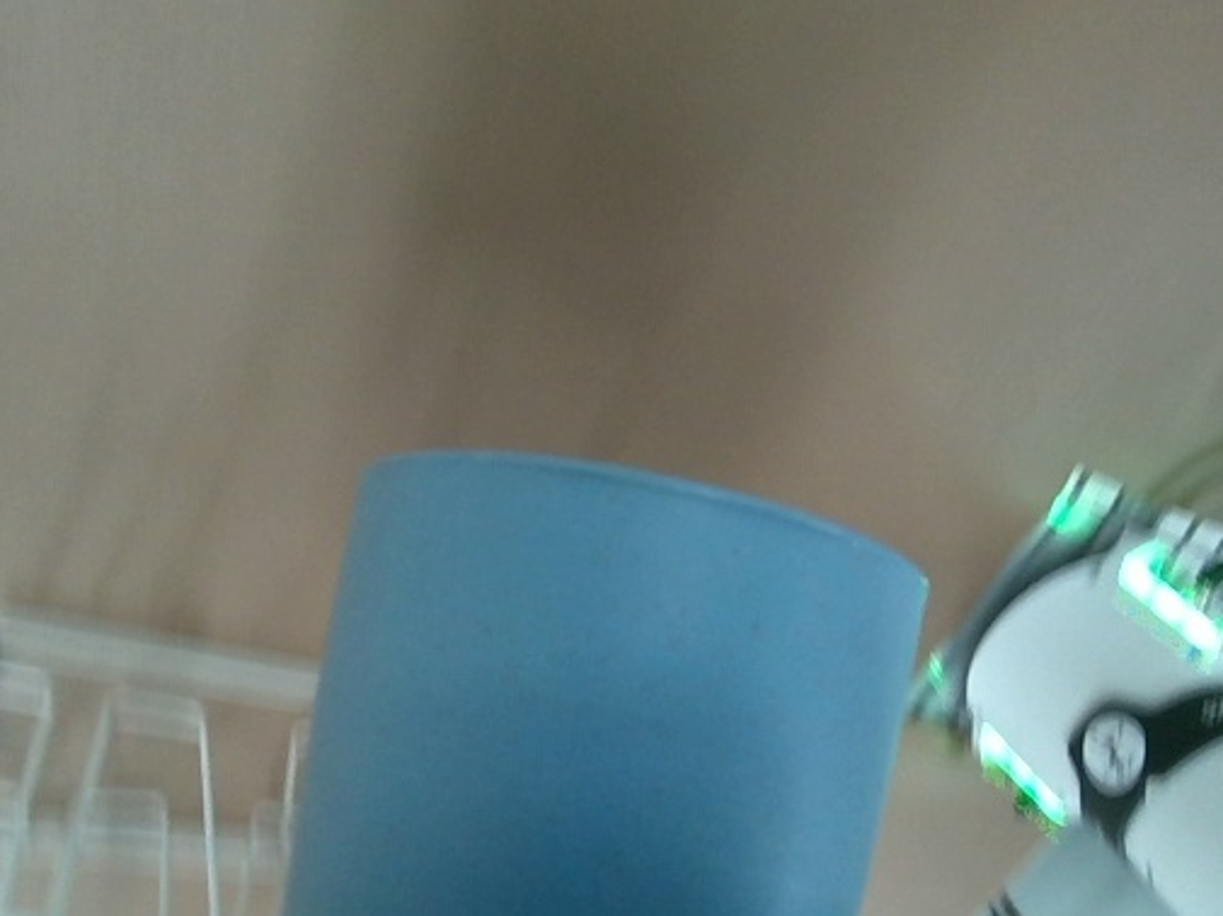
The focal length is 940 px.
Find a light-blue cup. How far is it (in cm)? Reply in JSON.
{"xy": [611, 694], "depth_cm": 9.3}
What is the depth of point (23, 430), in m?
0.366
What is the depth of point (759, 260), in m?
0.412
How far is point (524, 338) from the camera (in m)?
0.402
